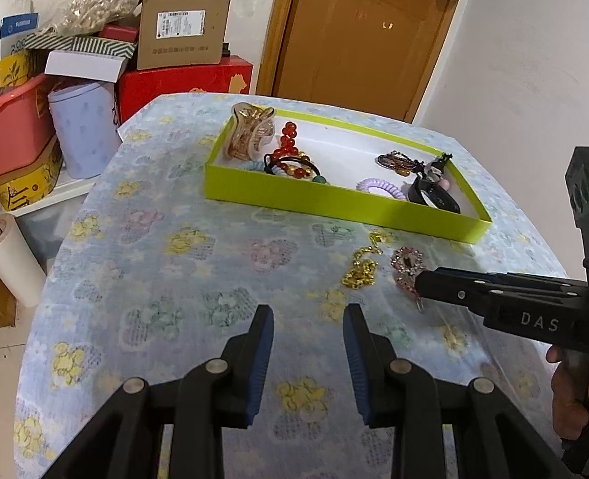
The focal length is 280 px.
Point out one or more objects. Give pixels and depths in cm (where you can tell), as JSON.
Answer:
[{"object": "pink tub", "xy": [13, 127]}, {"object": "lime-green tray", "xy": [334, 204], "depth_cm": 22.7}, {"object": "brown door", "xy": [357, 26], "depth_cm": 84.1}, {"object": "gold chain", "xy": [361, 266]}, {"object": "paper roll", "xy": [13, 264]}, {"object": "pink rhinestone clip", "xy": [407, 266], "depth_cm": 21.3}]

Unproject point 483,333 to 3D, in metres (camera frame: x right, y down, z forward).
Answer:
(0.150, 0.075, 0.178)

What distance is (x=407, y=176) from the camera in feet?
1.050

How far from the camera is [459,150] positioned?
469mm

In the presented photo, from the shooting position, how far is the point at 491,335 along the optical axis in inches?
6.97

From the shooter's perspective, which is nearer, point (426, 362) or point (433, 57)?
point (426, 362)

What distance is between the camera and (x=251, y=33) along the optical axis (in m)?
0.763

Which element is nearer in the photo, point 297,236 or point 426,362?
point 426,362

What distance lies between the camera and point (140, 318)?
0.142 meters

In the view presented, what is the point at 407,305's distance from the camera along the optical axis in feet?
0.610

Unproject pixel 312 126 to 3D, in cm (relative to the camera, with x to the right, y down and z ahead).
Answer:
(2.2, -13.9, 32.7)

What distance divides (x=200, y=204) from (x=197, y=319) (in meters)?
0.103

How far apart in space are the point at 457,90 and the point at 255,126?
1414mm

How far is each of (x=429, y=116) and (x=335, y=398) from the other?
162.5cm

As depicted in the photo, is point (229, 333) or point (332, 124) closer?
point (229, 333)

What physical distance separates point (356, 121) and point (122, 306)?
0.429 meters

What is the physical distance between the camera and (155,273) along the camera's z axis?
6.52 inches

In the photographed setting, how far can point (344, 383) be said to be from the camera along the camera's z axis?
0.140 metres
